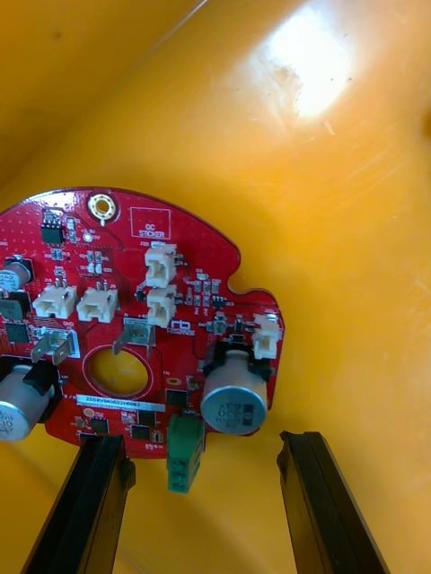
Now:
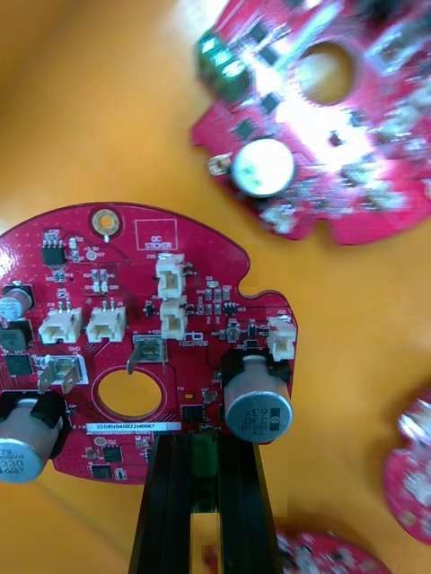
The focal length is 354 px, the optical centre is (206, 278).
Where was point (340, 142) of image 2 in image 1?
out of view
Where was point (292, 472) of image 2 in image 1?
out of view
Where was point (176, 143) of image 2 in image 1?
[399, 122]
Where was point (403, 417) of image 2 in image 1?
out of view
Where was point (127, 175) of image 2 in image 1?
[321, 158]
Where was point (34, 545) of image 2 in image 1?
out of view
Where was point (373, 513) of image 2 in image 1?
out of view
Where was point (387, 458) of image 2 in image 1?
out of view
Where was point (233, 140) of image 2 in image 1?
out of view
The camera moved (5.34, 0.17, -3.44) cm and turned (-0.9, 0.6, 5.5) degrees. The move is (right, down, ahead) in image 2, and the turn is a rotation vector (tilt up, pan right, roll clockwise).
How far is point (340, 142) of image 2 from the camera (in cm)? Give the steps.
Match in image 1: out of view, so can't triangulate
Depth ~ 10.7 cm
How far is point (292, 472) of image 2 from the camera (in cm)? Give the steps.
Match in image 1: out of view, so can't triangulate
Depth ~ 16.1 cm
